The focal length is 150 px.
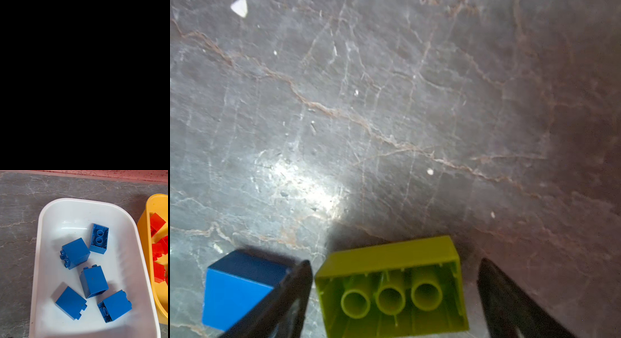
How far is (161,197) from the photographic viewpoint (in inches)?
12.58

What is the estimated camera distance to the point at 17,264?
26.8cm

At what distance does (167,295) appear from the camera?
0.958 ft

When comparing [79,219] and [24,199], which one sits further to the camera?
[24,199]

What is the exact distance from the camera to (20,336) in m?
0.224

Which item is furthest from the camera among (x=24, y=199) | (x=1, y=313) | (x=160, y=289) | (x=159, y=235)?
(x=159, y=235)

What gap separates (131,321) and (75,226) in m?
0.191

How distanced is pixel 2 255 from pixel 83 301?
15.6 centimetres

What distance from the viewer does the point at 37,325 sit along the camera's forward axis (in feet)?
0.630

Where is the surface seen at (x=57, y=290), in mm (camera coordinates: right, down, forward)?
(-43, 57, 258)

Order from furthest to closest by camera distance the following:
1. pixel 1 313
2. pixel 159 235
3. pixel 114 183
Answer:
pixel 114 183
pixel 159 235
pixel 1 313

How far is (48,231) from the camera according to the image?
0.290 meters

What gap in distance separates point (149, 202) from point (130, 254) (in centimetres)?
10.8

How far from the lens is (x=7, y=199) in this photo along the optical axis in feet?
1.051

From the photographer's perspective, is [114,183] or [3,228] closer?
[3,228]

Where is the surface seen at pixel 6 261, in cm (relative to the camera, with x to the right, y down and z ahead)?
(-13.0, 1.1, 26.7)

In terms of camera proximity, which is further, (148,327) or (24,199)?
(24,199)

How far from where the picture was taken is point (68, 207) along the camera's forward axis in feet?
0.898

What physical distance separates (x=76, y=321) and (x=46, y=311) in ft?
0.164

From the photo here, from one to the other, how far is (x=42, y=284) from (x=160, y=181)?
1.520ft

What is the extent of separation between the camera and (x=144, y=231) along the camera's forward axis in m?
0.288

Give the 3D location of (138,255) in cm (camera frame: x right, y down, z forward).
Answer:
(8.9, 0.3, 24.7)

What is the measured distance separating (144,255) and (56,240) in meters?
0.163
